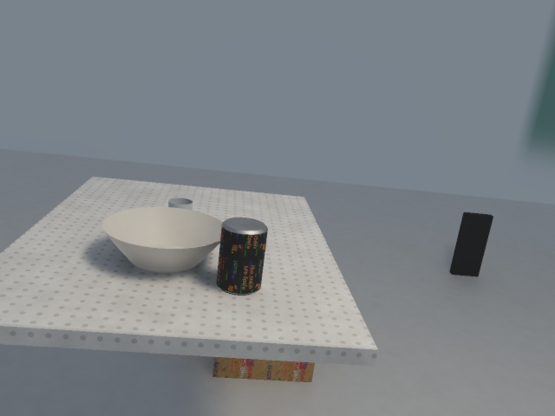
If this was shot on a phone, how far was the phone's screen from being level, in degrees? 74°
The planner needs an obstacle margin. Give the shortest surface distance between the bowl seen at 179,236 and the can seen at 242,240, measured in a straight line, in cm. 1.5 centimetres
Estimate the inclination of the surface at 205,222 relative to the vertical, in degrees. 35°
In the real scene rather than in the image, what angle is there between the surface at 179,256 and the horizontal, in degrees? 53°
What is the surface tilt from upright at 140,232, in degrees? 39°
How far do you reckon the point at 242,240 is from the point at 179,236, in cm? 24.1 centimetres
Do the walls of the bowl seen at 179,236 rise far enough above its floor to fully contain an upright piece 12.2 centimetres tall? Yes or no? No
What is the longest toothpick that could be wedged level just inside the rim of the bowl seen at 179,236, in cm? 21.5 centimetres
